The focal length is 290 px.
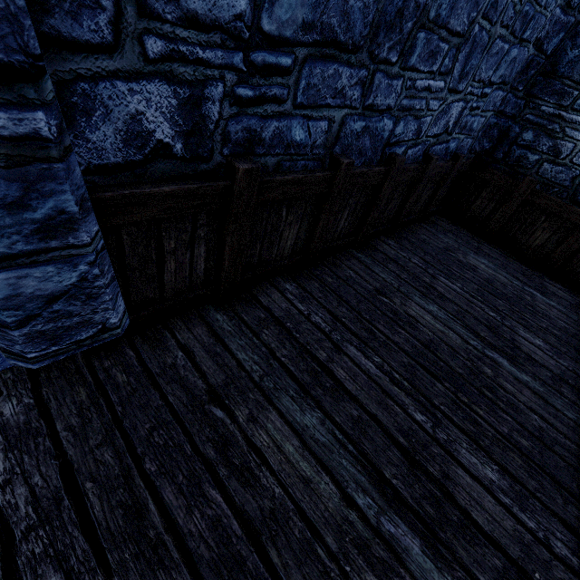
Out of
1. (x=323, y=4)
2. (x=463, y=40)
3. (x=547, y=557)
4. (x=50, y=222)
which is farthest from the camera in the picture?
(x=463, y=40)

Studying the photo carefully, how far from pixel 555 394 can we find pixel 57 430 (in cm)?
375

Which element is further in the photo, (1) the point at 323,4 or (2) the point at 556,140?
(2) the point at 556,140

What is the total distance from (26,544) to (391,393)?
207 cm

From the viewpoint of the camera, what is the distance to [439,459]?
1.87m

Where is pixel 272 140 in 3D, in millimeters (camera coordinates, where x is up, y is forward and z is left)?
(946, 1840, 112)

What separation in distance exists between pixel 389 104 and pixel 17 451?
3298mm

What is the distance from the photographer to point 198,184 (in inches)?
62.3

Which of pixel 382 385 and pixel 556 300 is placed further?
pixel 556 300

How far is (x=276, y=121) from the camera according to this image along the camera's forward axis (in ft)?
5.81

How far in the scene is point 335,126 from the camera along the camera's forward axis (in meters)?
2.15

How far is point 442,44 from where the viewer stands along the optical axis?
2.40 meters

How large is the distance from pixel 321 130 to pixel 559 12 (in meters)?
4.15

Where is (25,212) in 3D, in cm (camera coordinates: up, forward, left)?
(27, 100, 91)

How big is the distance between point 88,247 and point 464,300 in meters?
3.64

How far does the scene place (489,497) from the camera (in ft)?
5.83

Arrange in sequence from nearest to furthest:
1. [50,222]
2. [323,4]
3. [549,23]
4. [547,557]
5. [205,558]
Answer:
1. [50,222]
2. [205,558]
3. [323,4]
4. [547,557]
5. [549,23]

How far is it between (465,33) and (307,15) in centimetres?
195

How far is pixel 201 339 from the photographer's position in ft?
6.78

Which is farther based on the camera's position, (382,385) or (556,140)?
(556,140)

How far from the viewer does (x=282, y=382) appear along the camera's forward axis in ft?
6.50

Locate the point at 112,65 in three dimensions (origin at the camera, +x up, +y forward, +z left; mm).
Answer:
(853, 1103, 674)

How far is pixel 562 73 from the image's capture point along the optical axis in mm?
4094
